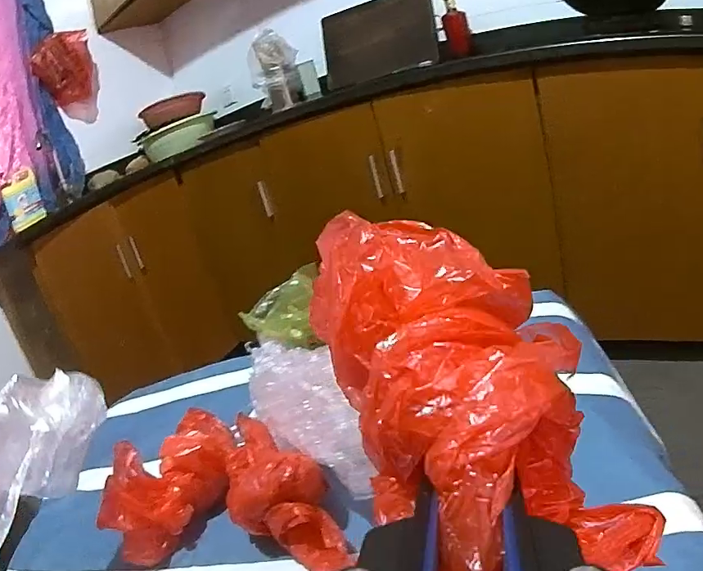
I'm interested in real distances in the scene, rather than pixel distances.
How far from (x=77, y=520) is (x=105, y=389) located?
42.92 inches

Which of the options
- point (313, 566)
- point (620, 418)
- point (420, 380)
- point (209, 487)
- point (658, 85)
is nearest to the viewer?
point (420, 380)

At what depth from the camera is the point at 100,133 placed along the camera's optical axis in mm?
1905

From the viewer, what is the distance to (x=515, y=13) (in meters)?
1.37

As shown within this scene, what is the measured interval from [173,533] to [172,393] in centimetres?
26.7

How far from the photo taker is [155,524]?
30.0cm

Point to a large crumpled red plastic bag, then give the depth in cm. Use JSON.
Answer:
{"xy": [448, 385], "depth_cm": 11.1}

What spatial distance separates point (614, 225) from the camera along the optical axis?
3.200 ft

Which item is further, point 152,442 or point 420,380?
point 152,442

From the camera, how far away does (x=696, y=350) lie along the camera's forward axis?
103.5 cm

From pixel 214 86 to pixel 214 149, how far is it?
822 millimetres

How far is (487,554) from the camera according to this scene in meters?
0.09

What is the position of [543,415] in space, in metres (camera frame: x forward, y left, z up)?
(0.104, -0.043, -0.029)

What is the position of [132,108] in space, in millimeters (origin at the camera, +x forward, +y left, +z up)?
(2041, 1020, 815)

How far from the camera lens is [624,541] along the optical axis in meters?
0.10

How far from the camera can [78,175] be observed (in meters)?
1.74

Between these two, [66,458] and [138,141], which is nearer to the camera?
[66,458]

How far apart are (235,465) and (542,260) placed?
0.96 metres
